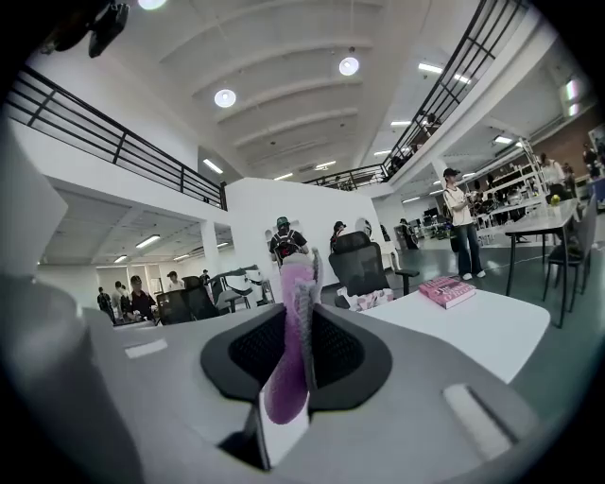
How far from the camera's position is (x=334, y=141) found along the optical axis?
6.50 m

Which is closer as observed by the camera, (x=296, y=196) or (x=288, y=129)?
(x=296, y=196)

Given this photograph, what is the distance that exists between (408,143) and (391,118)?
7.122 ft

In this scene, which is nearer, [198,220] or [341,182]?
[198,220]

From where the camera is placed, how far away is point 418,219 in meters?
5.83

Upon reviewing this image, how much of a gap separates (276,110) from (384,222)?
6565 mm

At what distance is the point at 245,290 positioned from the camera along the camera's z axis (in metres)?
2.52

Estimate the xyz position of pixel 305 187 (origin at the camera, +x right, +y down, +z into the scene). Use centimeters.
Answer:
(12.9, -133.4, 379.6)

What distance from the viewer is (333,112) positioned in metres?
4.90

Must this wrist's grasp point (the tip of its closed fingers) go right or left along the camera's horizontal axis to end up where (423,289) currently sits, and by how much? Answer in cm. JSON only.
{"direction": "right", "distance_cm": 60.9}

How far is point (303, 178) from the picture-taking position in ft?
26.77

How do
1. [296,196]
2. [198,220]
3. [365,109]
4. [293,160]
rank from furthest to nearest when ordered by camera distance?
[293,160] > [365,109] > [296,196] > [198,220]

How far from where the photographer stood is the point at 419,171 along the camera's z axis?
344.8 centimetres

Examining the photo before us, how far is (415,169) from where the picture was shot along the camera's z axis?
11.659 feet

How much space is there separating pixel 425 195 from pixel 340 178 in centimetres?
489.9

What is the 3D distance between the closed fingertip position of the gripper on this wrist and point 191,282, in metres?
2.01

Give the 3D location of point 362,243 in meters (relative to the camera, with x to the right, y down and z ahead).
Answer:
(0.606, 0.070, 1.343)

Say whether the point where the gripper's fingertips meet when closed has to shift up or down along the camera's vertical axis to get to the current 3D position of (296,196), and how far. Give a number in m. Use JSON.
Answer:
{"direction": "up", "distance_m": 1.138}

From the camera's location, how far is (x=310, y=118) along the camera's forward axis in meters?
5.08

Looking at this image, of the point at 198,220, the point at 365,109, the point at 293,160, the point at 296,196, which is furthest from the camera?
the point at 293,160

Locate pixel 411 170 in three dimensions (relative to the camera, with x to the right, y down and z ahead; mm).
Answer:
(3625, -2155, 3755)

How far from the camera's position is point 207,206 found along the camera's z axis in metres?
3.17

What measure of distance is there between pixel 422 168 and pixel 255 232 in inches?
205.03

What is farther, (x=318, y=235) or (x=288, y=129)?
(x=288, y=129)

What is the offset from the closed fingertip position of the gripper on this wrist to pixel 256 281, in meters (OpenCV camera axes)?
(-1.042, 1.009, 3.103)

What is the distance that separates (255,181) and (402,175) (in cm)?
501.3

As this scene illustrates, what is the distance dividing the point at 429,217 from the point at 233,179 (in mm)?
9982
